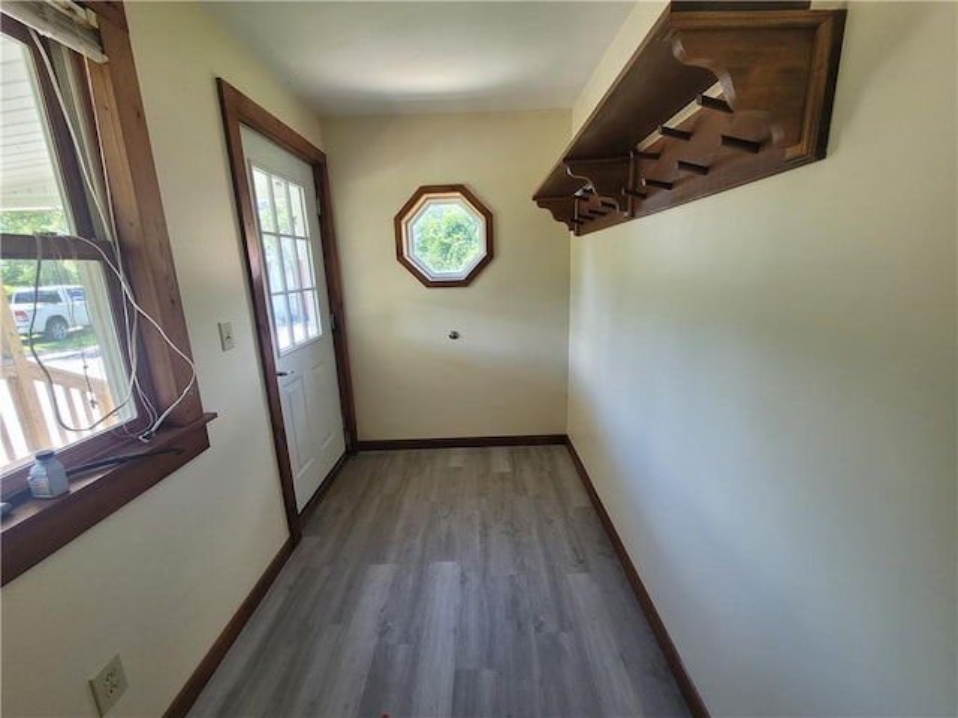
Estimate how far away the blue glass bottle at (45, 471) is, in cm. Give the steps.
Edges: (48, 449), (48, 499)
Actual size: about 11.2 cm
Size in the image = 499 - 449 = 50 px
Focal length: about 400 px
Depth = focal length * actual size / size in the image = 400 * 11.2 / 50 = 89.6 cm
